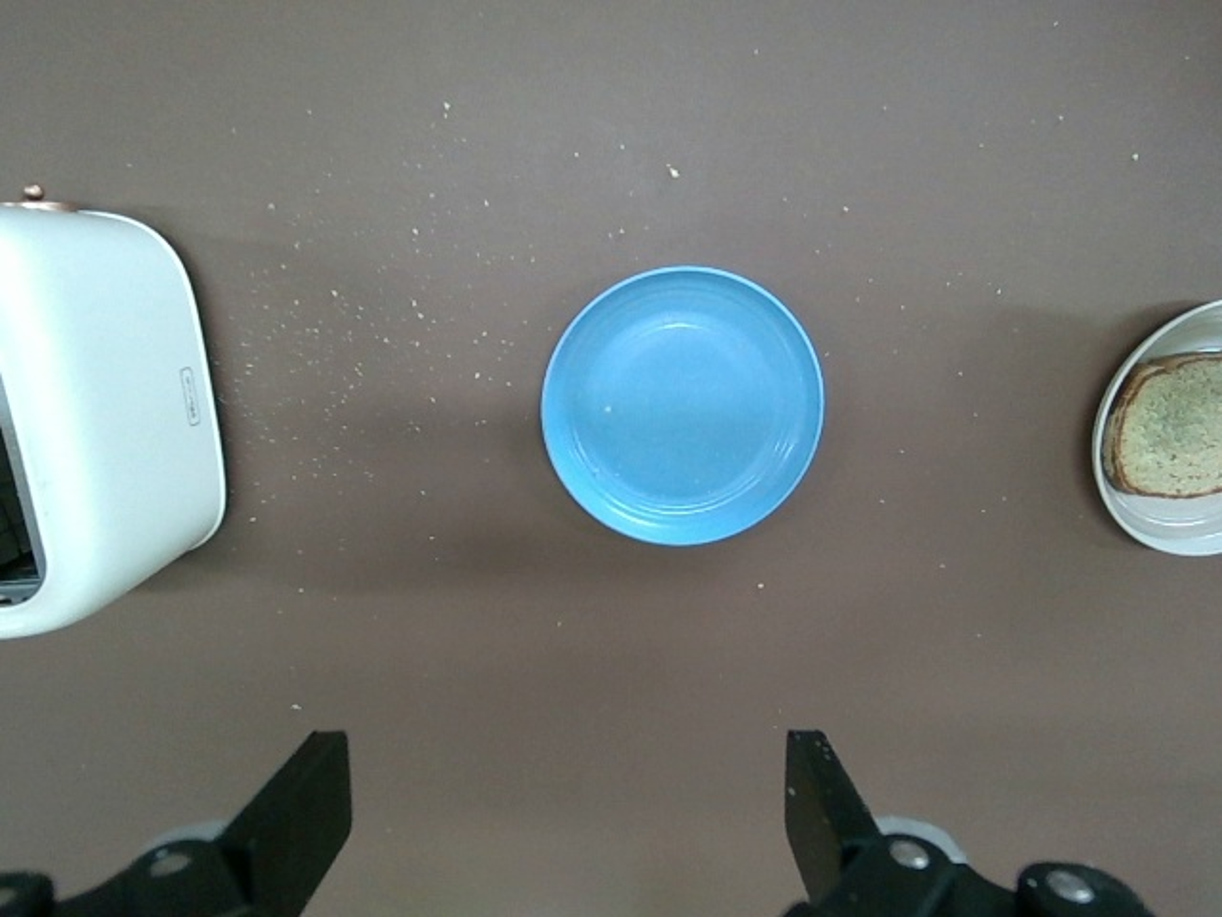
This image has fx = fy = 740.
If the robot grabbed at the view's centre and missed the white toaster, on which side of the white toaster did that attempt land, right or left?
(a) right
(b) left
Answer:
a
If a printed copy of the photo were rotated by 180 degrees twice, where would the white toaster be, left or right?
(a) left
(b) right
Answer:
a
